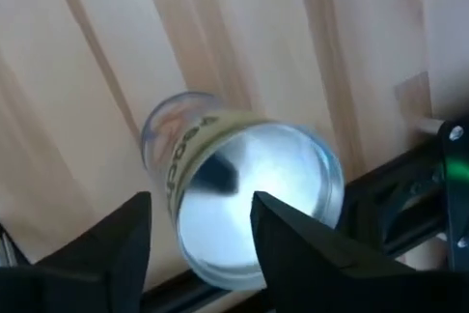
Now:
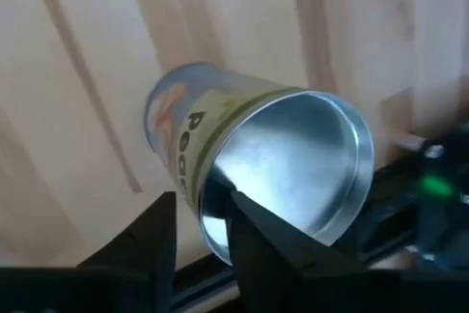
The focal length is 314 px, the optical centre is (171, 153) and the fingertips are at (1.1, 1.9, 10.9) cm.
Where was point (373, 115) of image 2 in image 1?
[387, 102]
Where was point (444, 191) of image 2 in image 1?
out of view
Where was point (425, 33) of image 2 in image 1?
[433, 19]
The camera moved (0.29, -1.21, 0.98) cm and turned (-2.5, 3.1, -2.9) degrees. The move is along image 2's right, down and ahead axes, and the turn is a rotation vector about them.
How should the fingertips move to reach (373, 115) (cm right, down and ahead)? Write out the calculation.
Match in image 1: (387, 102)
Lens distortion: small
Corrected for the turn = (387, 102) rotated by (2.5, -3.1, 2.9) degrees = (367, 100)
Shift in y = 100 - 115 = -15 px
Pixels from centre = 100 - 153 = -53 px
Depth = (focal length × move down - pixels from centre × move ahead) / shift = (314 × (-1.21) - (-53) × 0.98) / (-15) = (-379.94 - (-51.94)) / (-15) = -328 / (-15) = 21.9 cm
Right of the camera = (x - centre x) × depth / focal length = (373 - 171) × 21.9 / 314 = 14.1 cm
Down from the camera = (y - centre y) × depth / focal length = (115 - 153) × 21.9 / 314 = -2.7 cm
From the fingertips = (right, down, depth) - fingertips = (14.1, -2.7, 21.9) - (1.1, 1.9, 10.9) = (13.0, -4.6, 11.0) cm
Between the fingers? no
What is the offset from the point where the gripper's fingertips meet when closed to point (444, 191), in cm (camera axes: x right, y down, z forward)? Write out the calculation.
Match in image 1: out of view, so can't triangulate
Depth ≈ 22.5 cm
Right of the camera ≈ 19.8 cm
Down from the camera ≈ 2.8 cm
From the fingertips = (right, down, depth) - fingertips = (19.8, 2.8, 22.5) - (1.1, 1.9, 10.9) = (18.7, 0.9, 11.6) cm
Between the fingers? no
